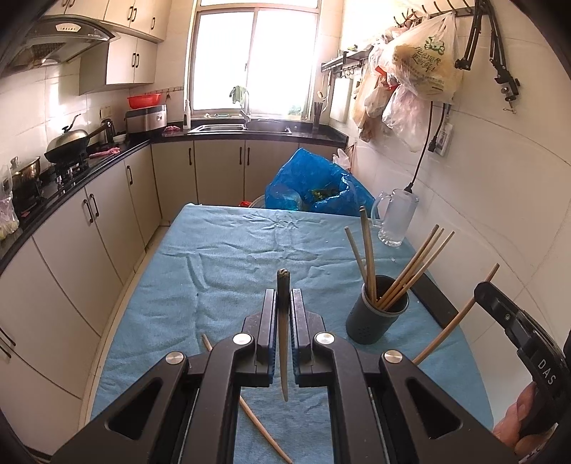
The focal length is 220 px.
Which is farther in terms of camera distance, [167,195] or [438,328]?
[167,195]

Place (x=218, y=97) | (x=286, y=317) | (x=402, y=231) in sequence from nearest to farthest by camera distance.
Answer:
(x=286, y=317) < (x=402, y=231) < (x=218, y=97)

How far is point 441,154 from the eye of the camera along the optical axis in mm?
546

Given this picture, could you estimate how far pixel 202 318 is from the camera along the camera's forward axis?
0.34 metres

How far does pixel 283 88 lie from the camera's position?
167.3 centimetres

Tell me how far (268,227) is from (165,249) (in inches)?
10.78

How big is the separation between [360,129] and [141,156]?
1.40 meters

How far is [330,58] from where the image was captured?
1424 millimetres

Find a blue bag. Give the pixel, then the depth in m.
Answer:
[314, 189], 0.919 m

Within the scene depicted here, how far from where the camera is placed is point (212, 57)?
1423 millimetres

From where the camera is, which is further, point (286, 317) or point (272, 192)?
point (272, 192)

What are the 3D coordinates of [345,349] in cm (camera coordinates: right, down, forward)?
(2.3, 4.0, 7.1)

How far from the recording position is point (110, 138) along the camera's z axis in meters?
1.16

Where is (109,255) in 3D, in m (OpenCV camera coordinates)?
(-0.981, 0.093, 0.951)

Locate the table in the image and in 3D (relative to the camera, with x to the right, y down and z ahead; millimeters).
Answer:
[232,257], at (-113, 41, 476)

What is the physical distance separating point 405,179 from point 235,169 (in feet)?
3.71

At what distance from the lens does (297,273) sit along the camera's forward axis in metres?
0.46

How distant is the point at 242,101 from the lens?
1.51 m

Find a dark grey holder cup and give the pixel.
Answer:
(377, 314)

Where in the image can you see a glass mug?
(396, 221)

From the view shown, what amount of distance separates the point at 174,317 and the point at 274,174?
134.9 centimetres
